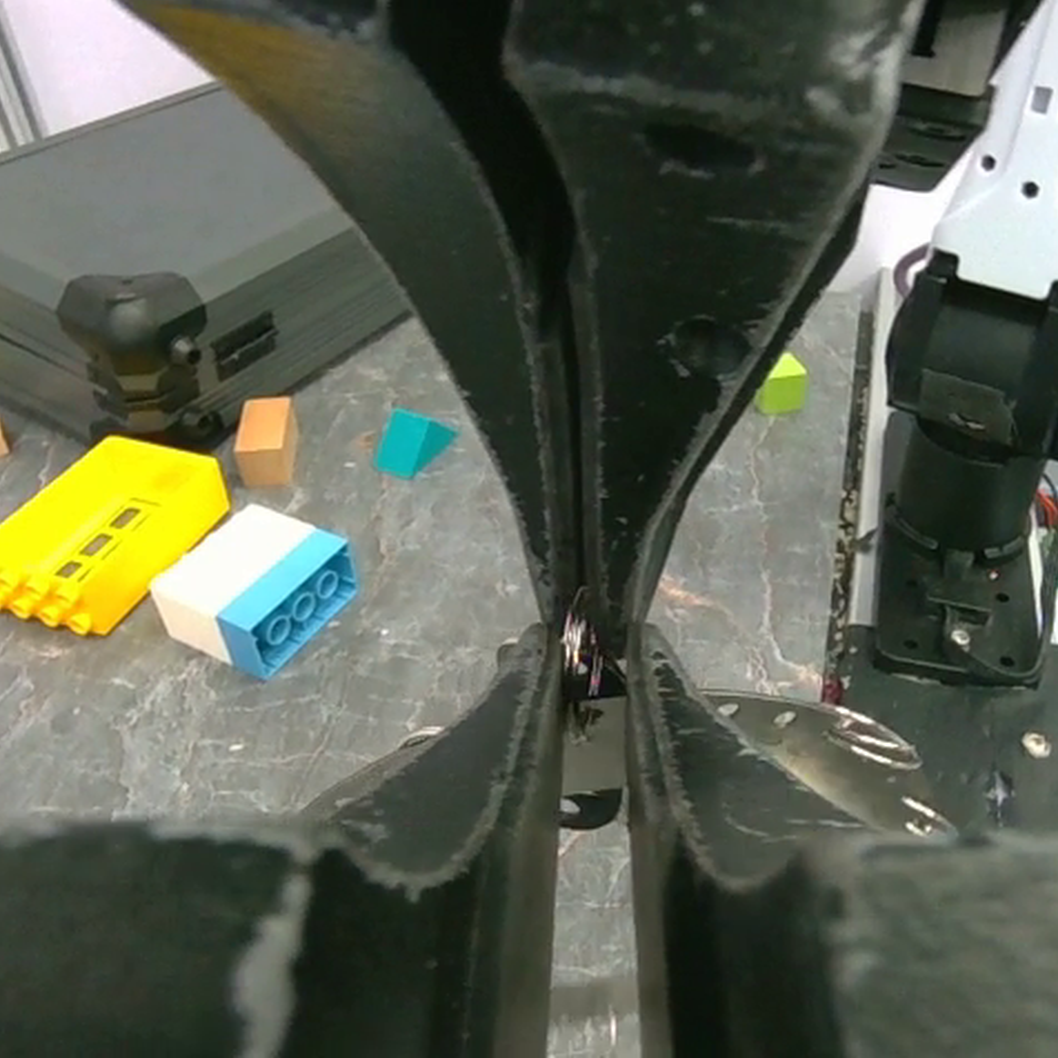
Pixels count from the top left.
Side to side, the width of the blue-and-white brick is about 7.1 cm.
